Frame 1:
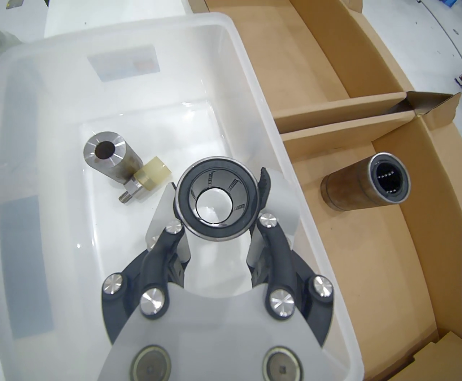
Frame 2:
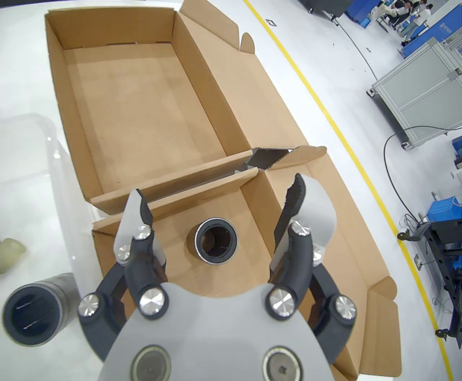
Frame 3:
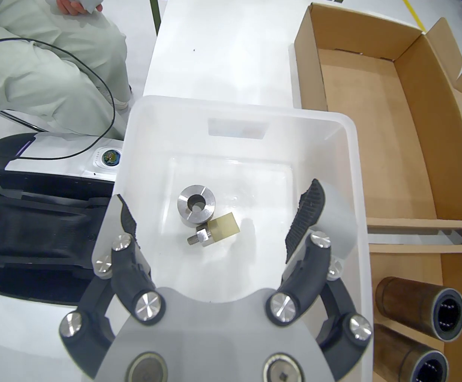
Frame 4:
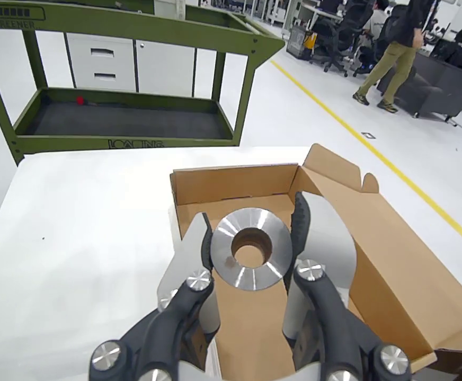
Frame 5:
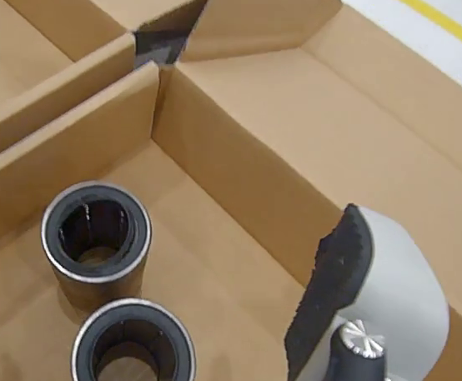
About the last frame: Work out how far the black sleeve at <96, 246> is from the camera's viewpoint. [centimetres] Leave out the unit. 22.0
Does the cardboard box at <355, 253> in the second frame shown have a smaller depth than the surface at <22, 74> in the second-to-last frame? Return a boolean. true
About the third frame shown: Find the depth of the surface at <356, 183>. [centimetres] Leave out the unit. 14.5
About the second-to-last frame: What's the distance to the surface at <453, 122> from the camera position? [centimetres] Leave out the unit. 330.9
